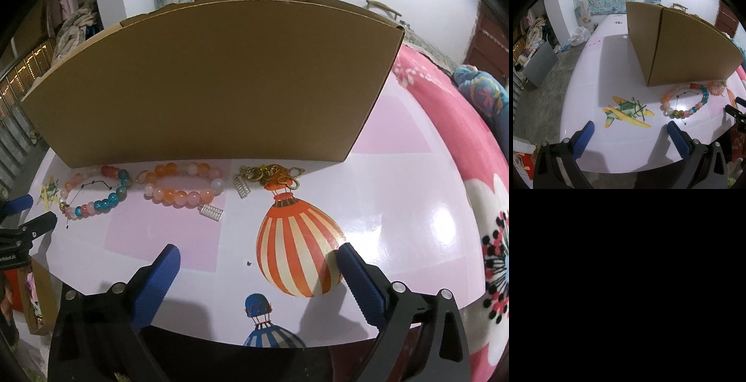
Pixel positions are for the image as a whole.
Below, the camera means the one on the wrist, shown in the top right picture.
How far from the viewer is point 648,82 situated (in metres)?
0.133

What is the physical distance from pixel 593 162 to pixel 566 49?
1.743 meters

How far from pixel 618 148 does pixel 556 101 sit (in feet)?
3.085

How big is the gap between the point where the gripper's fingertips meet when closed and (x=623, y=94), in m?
0.043

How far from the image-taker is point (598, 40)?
0.227 meters

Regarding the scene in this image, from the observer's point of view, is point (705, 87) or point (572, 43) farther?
point (572, 43)

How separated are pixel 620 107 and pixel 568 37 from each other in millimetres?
1767

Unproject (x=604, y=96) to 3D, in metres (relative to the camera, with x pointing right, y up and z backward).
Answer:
(-0.040, 0.002, -0.139)

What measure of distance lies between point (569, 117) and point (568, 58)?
1.305 metres

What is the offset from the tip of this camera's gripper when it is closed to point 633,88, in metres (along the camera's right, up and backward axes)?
(0.006, 0.050, -0.015)

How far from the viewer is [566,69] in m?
0.873

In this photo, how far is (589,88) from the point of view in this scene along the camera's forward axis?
0.147 meters

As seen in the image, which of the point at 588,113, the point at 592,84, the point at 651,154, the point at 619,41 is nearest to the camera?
the point at 651,154

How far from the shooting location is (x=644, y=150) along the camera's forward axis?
0.104 m

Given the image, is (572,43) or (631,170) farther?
(572,43)

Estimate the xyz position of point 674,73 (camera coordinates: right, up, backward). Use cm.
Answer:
(6.5, 3.7, -11.7)

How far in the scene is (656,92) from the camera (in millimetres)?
141

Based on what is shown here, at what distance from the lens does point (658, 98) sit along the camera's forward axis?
0.136 metres

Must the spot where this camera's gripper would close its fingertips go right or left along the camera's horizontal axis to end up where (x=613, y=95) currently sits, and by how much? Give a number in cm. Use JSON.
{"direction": "left", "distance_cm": 2.6}

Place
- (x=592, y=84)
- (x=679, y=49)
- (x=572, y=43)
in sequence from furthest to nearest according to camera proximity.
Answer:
1. (x=572, y=43)
2. (x=592, y=84)
3. (x=679, y=49)

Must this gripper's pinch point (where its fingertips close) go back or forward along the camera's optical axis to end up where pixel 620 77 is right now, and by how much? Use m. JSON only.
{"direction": "forward", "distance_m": 0.025}

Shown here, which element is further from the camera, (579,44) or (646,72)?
(579,44)

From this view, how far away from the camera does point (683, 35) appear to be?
0.198 ft

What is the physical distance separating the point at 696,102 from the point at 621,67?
15.8 centimetres

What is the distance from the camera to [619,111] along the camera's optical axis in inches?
5.06

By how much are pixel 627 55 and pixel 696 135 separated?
0.206 meters

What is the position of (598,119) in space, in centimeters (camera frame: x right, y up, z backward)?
(-4.6, -3.2, -12.3)
